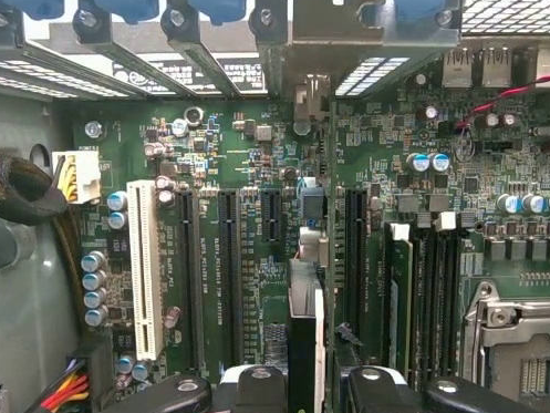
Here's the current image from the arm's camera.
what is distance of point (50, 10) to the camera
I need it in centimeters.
Approximately 9.5 centimeters.

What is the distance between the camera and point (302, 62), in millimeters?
Approximately 121 millimeters.

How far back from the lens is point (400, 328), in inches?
Approximately 8.2 inches.

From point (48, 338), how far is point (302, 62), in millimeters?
Approximately 170 millimeters.

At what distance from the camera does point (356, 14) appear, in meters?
Approximately 0.098 meters.

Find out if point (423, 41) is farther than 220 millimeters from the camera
No.

